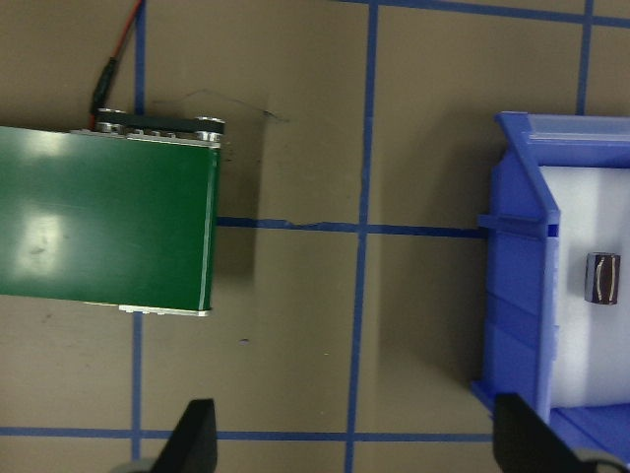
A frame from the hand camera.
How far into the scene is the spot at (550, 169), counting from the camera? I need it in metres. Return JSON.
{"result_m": 0.498}
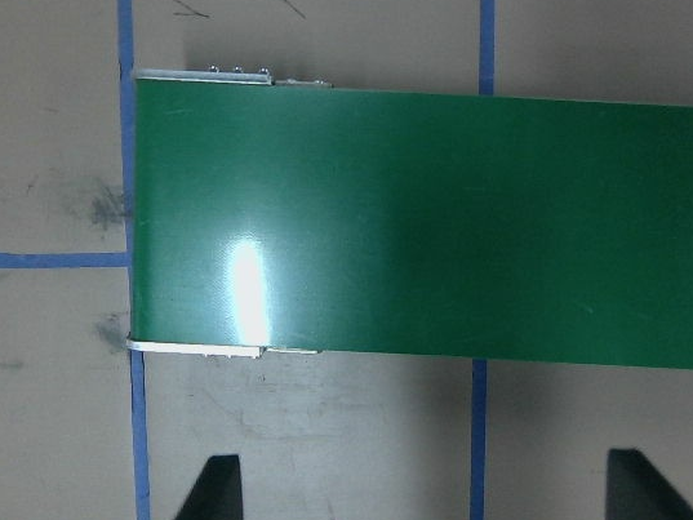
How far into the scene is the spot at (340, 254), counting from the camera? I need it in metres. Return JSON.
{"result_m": 0.354}
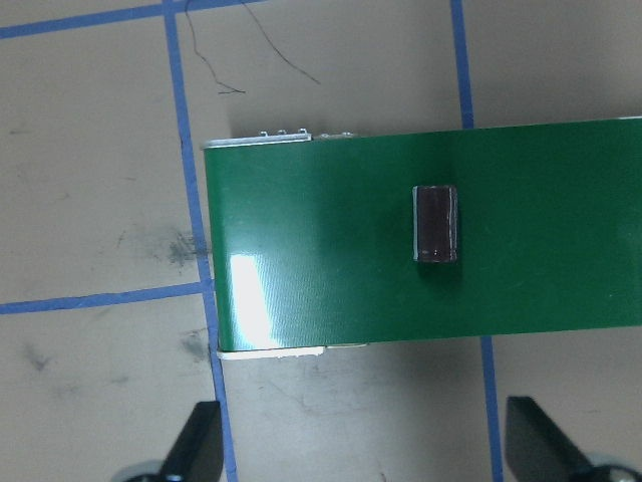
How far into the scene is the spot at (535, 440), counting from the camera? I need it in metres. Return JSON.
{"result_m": 0.125}
